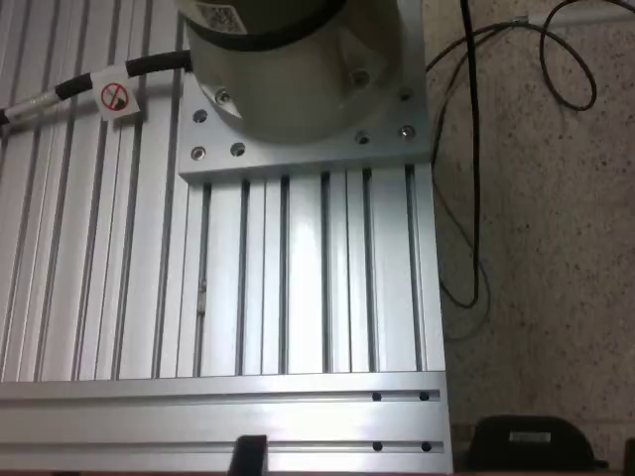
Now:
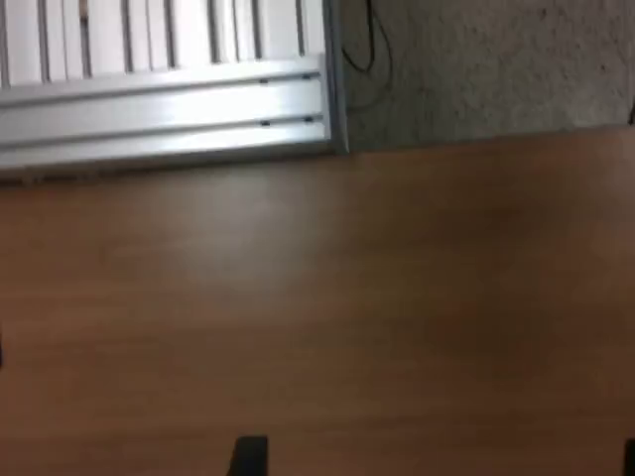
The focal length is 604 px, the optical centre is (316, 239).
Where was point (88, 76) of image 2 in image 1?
[197, 375]
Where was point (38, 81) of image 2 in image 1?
[147, 376]
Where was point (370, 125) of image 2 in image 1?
[467, 357]
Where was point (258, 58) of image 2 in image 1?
[372, 369]
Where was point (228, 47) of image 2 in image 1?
[341, 354]
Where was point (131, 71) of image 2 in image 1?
[241, 374]
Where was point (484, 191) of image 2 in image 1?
out of view
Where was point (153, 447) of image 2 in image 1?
out of view
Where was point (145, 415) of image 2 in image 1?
out of view
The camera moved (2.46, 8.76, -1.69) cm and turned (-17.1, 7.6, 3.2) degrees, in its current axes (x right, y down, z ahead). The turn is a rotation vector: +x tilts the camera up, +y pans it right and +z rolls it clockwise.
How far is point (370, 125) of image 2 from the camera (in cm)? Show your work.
Match in image 1: (467, 357)
Lens distortion: small
With the camera's turn undone = (467, 357) rotated by (17.1, -7.6, -3.2) degrees = (384, 168)
Shift in y = 168 - 125 = 43 px
Pixels from centre = 168 - 239 = -71 px
Depth = (focal length * move down - pixels from centre * move ahead) / shift = (604 * 8.76 - (-71) * (-1.69)) / 43 = (5291.04 - 119.99) / 43 = 5171.05 / 43 = 120.3 cm
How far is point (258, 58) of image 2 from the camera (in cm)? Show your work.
Match in image 1: (372, 369)
Lens distortion: small
With the camera's turn undone = (372, 369) rotated by (17.1, -7.6, -3.2) degrees = (293, 185)
Shift in y = 185 - 58 = 127 px
Pixels from centre = 185 - 239 = -54 px
Depth = (focal length * move down - pixels from centre * move ahead) / shift = (604 * 8.76 - (-54) * (-1.69)) / 127 = (5291.04 - 91.26) / 127 = 5199.78 / 127 = 40.9 cm
